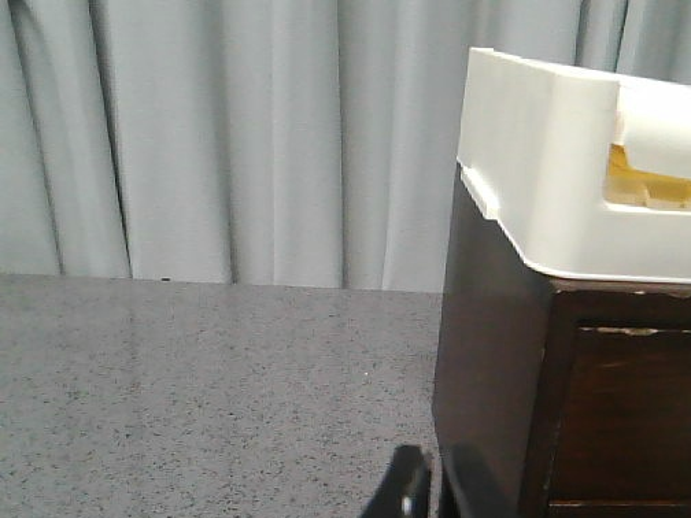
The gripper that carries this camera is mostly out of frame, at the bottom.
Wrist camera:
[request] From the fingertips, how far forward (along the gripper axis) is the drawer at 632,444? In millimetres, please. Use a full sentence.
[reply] Projected onto the approach axis, the distance from the fingertips to the drawer at 632,444 comes to 136 millimeters.
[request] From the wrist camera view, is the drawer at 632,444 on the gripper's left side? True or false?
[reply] false
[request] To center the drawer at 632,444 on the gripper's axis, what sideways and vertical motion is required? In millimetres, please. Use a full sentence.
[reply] Aligning the claw with the drawer at 632,444 in gripper coordinates takes 80 millimeters to the right and 77 millimeters down.
